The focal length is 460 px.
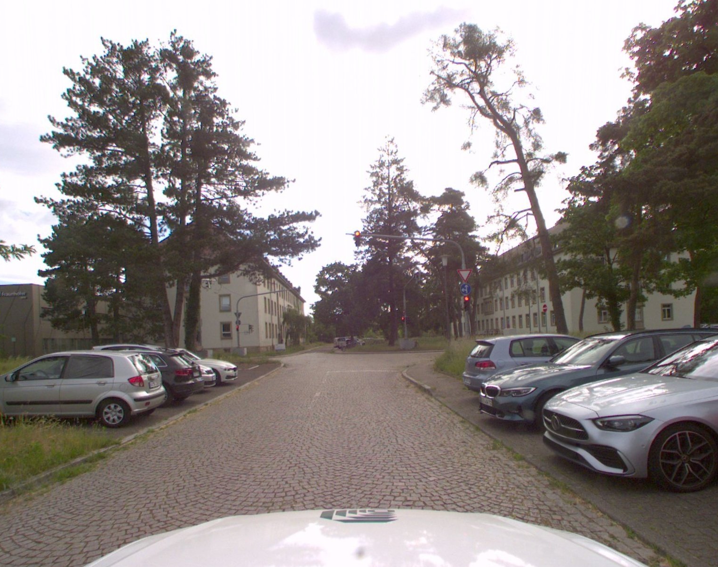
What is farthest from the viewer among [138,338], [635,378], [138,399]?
[138,338]

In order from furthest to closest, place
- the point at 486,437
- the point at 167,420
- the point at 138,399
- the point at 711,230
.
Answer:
the point at 711,230 > the point at 167,420 > the point at 138,399 > the point at 486,437

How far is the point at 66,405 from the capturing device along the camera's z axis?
8.49 metres

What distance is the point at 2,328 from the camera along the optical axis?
45604mm

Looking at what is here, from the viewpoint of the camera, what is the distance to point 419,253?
48.6 metres

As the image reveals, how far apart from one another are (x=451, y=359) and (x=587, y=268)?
76.8ft

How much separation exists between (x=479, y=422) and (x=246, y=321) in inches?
2054

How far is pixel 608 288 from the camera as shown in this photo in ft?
104

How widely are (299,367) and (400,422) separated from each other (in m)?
19.1

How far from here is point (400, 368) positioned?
74.2 feet

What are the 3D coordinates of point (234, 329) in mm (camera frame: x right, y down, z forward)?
(-15816, 5790, 57231)

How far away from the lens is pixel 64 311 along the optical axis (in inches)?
1929

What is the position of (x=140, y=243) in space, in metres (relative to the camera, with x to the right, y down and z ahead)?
(-12.95, -2.26, 27.24)

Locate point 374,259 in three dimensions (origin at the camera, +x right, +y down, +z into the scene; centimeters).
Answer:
(167, -248, 5082)

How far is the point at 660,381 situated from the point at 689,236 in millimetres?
22556

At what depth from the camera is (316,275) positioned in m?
70.2

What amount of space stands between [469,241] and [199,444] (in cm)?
4373

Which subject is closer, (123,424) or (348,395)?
(123,424)

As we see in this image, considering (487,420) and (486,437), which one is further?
(487,420)

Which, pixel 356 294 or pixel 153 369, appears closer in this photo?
pixel 153 369

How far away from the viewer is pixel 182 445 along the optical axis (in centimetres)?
688

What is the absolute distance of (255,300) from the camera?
57729 mm

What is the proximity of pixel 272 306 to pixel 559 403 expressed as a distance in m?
66.1
